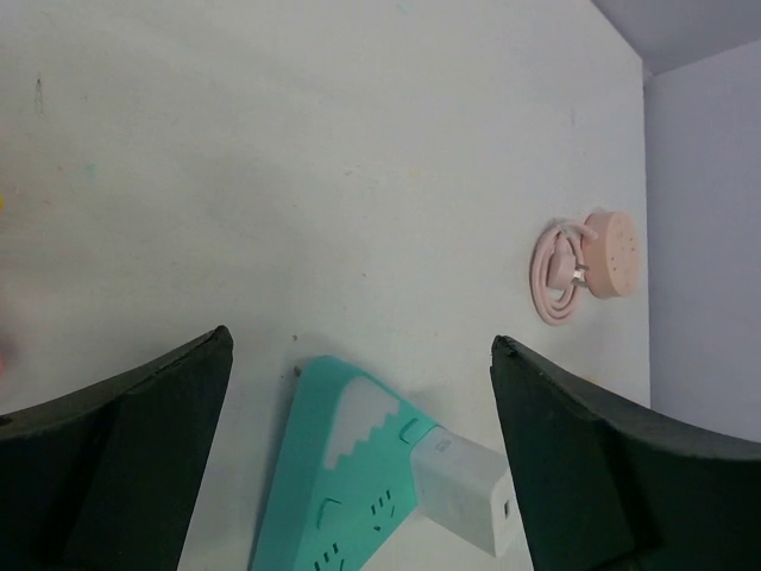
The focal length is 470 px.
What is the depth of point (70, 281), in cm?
19.3
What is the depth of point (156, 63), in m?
0.219
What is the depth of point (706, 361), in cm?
68.7
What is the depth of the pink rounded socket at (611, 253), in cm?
53.7
